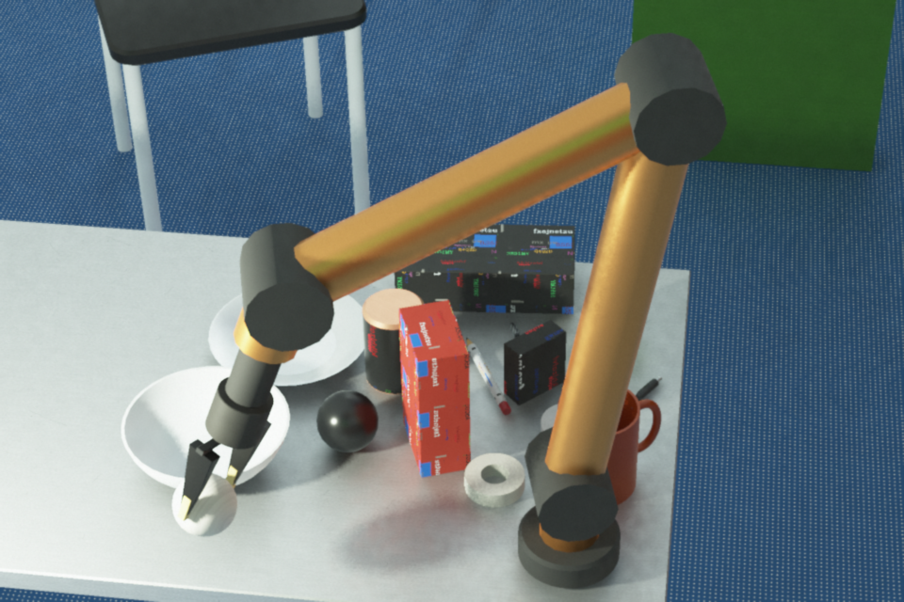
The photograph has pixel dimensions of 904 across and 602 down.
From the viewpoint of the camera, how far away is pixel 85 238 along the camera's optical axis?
8.679 ft

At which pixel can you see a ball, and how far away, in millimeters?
[347, 420], 2278 millimeters

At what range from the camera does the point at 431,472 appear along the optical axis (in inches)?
90.13

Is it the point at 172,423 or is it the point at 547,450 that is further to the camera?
the point at 172,423

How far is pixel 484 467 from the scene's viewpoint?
89.61 inches

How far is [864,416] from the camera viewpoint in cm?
328.0

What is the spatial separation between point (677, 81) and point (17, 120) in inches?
96.20

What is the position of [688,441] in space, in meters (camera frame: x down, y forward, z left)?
(0.227, 3.240, -0.382)

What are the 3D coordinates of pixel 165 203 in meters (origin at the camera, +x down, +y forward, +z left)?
(-0.182, 3.756, 0.536)

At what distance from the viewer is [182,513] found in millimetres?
2040

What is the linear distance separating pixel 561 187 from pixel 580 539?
45.1 cm

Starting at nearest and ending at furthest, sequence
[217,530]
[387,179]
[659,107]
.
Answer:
[659,107], [217,530], [387,179]

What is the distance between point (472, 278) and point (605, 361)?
1.712 feet

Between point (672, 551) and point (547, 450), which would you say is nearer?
point (547, 450)

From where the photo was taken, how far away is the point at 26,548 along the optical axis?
7.268ft

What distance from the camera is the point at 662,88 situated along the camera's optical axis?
1775 millimetres

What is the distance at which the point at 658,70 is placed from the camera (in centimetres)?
179.7

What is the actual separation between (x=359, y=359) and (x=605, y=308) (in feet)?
1.87
